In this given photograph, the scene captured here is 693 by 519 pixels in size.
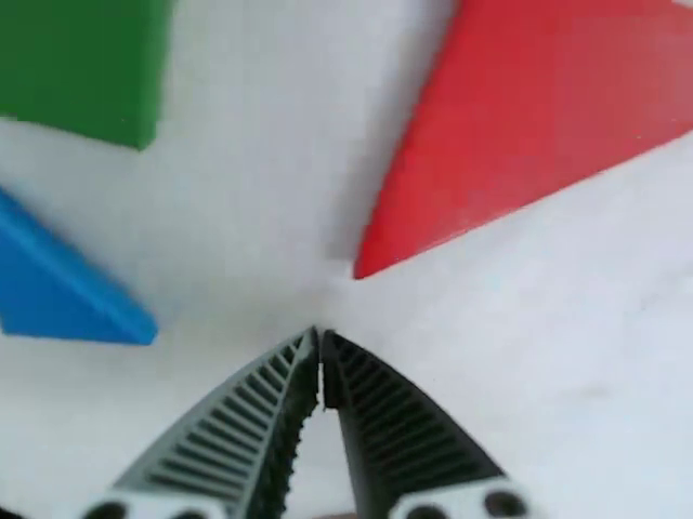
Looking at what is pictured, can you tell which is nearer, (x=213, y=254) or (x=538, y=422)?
(x=213, y=254)

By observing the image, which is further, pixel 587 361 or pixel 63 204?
pixel 587 361

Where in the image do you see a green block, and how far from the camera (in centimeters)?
(81, 65), 8.8 centimeters

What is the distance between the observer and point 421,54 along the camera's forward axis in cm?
9.6

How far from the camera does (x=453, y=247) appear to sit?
11.5 centimetres

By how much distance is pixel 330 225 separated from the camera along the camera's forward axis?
0.113 meters

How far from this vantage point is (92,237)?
4.46 inches

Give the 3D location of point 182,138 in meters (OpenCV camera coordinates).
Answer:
(-0.034, -0.026, 0.103)

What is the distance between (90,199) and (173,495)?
0.220 ft

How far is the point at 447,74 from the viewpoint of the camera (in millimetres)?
90

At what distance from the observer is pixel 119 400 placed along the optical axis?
13.6 centimetres

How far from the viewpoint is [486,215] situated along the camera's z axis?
102 mm

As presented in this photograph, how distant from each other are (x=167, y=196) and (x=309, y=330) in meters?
0.046

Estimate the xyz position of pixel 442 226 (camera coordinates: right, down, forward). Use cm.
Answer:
(2.0, -0.7, 10.3)

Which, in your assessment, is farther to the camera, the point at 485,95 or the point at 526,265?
the point at 526,265

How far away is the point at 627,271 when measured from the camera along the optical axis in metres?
0.119

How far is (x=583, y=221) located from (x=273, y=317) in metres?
0.078

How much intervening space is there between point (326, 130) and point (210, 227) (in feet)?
0.115
